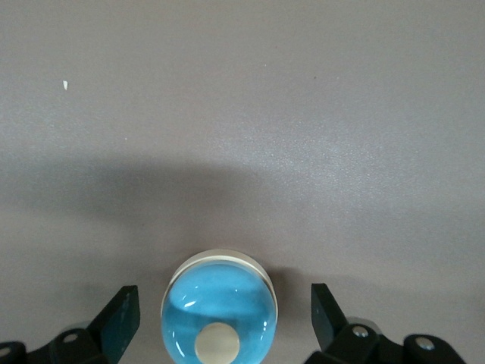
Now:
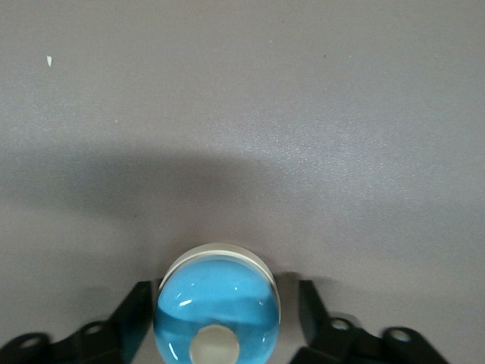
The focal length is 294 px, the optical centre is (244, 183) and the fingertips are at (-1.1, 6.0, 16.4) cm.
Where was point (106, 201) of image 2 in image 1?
[116, 211]
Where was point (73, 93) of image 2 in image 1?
[86, 114]
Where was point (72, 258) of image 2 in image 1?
[83, 262]
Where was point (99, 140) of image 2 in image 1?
[110, 156]
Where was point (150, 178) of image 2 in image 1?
[157, 190]
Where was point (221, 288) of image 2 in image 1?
[222, 291]
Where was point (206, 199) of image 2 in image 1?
[208, 209]
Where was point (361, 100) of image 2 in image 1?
[349, 117]
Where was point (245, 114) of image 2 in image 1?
[243, 130]
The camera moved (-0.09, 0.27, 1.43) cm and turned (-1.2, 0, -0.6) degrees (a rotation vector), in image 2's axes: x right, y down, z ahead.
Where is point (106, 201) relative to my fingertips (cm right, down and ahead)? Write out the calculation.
In image 1: (116, 211)
Lens distortion: small
Without the rotation = (116, 211) rotated by (1.2, 0, 0.6) degrees = (116, 203)
Disparity in x = 116 - 106 = 10 px
Pixels from centre = 116 - 244 = -128 px
Depth = (focal length × move right - pixels from centre × move ahead) / disparity = (294 × (-0.09) - (-128) × 1.43) / 10 = (-26.46 - (-183.04)) / 10 = 156.58 / 10 = 15.7 cm
Right of the camera = (x - centre x) × depth / focal length = (106 - 244) × 15.7 / 294 = -7.4 cm
Down from the camera = (y - centre y) × depth / focal length = (201 - 183) × 15.7 / 294 = 1.0 cm
From the fingertips = (right, down, depth) - fingertips = (-7.4, 1.0, 15.7) - (-1.1, 6.0, 16.4) = (-6.3, -5.0, -0.7) cm
Is that point where the fingertips would close? no
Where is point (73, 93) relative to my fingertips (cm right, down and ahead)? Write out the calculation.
In image 1: (86, 114)
Lens distortion: small
Without the rotation = (86, 114) rotated by (1.2, 0, 0.6) degrees = (86, 106)
Disparity in x = 86 - 73 = 13 px
Pixels from centre = 86 - 244 = -158 px
Depth = (focal length × move right - pixels from centre × move ahead) / disparity = (294 × (-0.09) - (-158) × 1.43) / 13 = (-26.46 - (-225.94)) / 13 = 199.48 / 13 = 15.3 cm
Right of the camera = (x - centre x) × depth / focal length = (73 - 244) × 15.3 / 294 = -8.9 cm
Down from the camera = (y - centre y) × depth / focal length = (93 - 183) × 15.3 / 294 = -4.7 cm
From the fingertips = (right, down, depth) - fingertips = (-8.9, -4.7, 15.3) - (-1.1, 6.0, 16.4) = (-7.8, -10.7, -1.1) cm
Is that point where the fingertips would close? no
